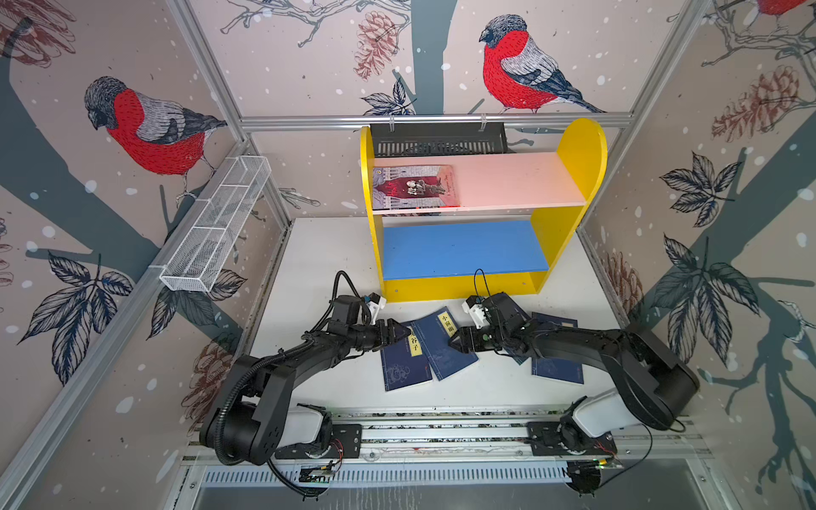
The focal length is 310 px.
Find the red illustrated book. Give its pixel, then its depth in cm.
(395, 187), 72.1 cm
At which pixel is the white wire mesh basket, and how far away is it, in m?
(230, 198), 0.857 m
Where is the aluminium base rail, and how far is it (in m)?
(310, 441), 0.626 m
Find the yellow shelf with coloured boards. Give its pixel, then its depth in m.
(516, 213), 1.256 m
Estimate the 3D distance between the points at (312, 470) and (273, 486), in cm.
8.5
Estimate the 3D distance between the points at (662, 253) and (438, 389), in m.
0.703
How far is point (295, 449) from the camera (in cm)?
73.1
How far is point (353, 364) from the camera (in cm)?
87.1
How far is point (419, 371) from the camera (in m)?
0.842
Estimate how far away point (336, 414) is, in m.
0.817
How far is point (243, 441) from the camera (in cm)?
41.3
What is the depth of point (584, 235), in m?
1.235
